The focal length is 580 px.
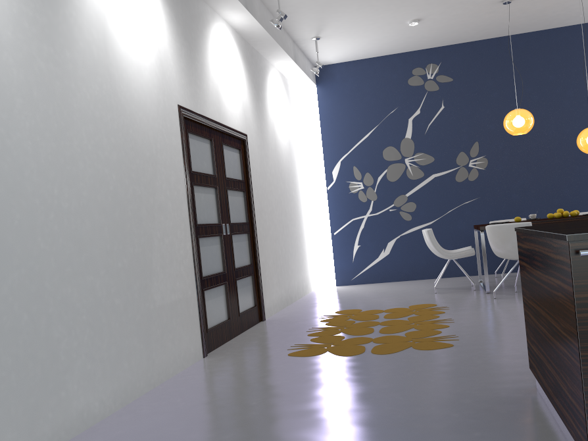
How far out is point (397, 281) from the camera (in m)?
9.01

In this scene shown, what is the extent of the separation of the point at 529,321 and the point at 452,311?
282 cm

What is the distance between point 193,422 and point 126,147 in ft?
6.03

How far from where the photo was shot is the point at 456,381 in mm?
3315

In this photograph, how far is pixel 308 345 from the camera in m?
4.80

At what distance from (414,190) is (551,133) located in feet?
7.00

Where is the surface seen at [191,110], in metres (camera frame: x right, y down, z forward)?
(-0.87, -0.93, 5.00)

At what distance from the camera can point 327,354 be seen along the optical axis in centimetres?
438

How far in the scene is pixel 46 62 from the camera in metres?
3.15

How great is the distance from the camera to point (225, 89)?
5948 millimetres

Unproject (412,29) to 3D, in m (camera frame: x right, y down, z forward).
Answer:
(1.60, -2.58, 7.94)

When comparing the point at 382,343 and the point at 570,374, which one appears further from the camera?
the point at 382,343

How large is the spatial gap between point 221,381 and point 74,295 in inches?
47.5

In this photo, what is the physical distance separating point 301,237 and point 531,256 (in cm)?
597

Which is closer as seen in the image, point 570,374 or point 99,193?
point 570,374

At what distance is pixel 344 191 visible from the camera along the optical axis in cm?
920

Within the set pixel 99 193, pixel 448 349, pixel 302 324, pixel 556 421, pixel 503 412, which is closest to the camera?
pixel 556 421

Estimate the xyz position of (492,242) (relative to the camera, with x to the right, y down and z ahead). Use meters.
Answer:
(2.14, 0.24, 6.25)

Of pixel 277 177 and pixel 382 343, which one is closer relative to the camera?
pixel 382 343

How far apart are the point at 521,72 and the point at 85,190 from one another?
718 cm

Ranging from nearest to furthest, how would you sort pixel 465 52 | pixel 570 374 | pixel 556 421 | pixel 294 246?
1. pixel 570 374
2. pixel 556 421
3. pixel 294 246
4. pixel 465 52

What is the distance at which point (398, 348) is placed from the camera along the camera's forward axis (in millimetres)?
4311

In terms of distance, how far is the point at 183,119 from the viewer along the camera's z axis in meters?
4.81
